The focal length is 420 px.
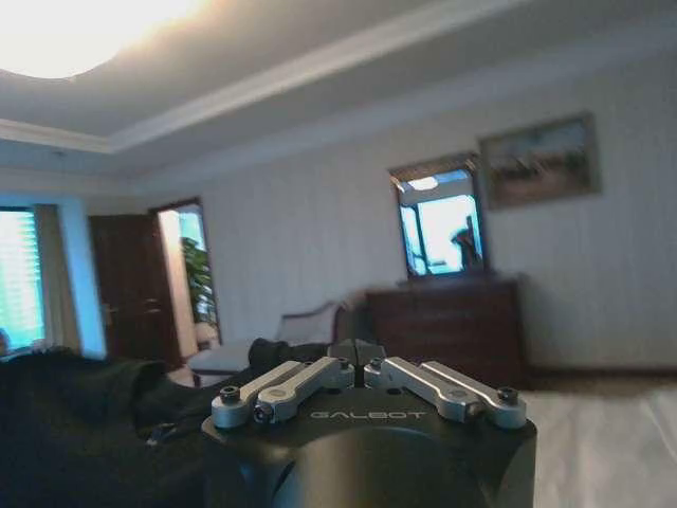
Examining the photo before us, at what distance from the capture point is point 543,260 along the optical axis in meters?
3.26

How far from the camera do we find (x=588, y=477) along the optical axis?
3.368 feet

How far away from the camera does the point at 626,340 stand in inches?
119.79

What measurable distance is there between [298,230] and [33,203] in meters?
2.71

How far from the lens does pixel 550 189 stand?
3.19 meters

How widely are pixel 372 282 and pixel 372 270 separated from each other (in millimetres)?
111

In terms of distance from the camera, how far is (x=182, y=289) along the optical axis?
5.52 meters

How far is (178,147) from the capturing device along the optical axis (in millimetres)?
4148

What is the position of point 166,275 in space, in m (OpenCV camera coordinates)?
(-2.118, 0.246, 5.239)

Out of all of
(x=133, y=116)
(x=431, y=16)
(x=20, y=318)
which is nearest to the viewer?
(x=431, y=16)

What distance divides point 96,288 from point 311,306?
2.42m

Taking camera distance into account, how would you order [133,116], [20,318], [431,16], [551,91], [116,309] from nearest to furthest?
1. [431,16]
2. [551,91]
3. [133,116]
4. [20,318]
5. [116,309]

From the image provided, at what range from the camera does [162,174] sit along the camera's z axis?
16.522 ft

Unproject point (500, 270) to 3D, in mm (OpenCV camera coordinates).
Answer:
(1375, 116, 3411)

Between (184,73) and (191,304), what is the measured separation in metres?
3.38

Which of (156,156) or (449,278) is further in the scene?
(156,156)

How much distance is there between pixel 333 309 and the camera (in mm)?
3313

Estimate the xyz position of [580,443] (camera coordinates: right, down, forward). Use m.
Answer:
(0.715, 0.546, 1.194)

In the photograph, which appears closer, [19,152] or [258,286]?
[19,152]

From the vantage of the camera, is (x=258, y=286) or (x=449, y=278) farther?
(x=258, y=286)

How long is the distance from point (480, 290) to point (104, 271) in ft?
13.12

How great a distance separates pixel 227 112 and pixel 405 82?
1.45 m

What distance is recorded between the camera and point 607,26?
279.0cm
